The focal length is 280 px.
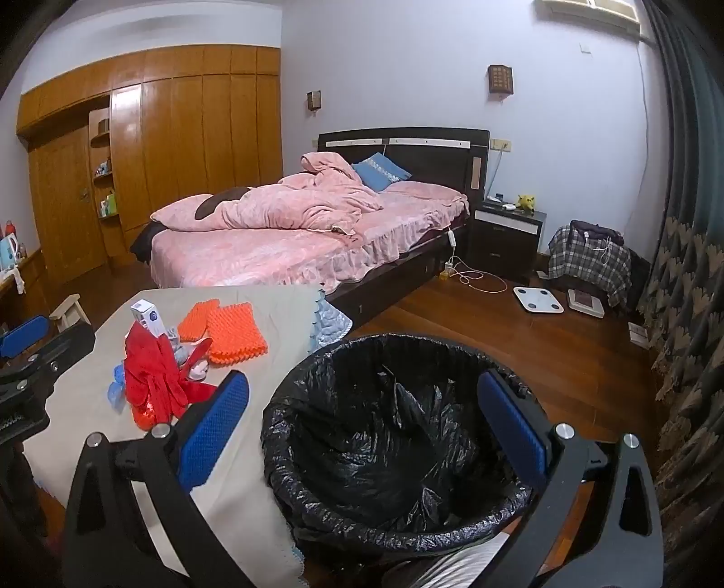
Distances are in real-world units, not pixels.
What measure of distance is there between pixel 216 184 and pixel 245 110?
105.2 cm

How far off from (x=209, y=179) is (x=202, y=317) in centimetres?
312.2

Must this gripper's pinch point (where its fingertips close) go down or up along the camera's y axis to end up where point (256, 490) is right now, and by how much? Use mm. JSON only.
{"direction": "down", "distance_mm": 173}

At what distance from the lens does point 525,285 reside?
5.425 feet

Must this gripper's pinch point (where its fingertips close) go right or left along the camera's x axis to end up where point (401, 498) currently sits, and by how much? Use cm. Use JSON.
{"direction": "right", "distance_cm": 5.2}

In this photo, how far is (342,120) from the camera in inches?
100.72

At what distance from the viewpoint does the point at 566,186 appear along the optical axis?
1.484 m

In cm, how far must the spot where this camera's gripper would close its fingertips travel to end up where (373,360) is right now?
30.9

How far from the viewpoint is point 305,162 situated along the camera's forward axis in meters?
1.635

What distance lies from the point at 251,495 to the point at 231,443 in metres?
0.077

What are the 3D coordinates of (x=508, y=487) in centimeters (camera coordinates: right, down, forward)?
(14.6, 19.2, 20.1)

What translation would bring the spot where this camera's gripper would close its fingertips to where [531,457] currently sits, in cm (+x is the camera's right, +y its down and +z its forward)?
(4.9, 1.1, -6.9)

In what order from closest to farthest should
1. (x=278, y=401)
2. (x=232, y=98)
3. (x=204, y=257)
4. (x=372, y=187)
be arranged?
(x=278, y=401), (x=204, y=257), (x=372, y=187), (x=232, y=98)

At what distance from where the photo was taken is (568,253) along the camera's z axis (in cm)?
144.1

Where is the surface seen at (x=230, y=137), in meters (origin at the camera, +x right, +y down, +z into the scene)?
(-1.655, -1.987, 2.750)

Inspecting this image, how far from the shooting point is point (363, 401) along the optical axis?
434mm

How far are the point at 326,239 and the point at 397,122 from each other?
1.811m

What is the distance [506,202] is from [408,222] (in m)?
0.965

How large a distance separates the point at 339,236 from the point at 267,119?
120.36 inches

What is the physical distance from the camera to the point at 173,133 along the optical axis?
2177 millimetres

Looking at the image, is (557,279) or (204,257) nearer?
(204,257)

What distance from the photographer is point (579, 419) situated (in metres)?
0.756

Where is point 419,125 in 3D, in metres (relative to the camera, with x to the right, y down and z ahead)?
(0.491, -1.500, 2.072)

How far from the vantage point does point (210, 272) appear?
832mm

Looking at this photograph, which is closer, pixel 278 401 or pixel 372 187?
pixel 278 401

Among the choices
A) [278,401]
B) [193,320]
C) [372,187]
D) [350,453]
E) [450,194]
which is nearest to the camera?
[278,401]

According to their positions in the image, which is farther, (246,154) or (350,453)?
(246,154)
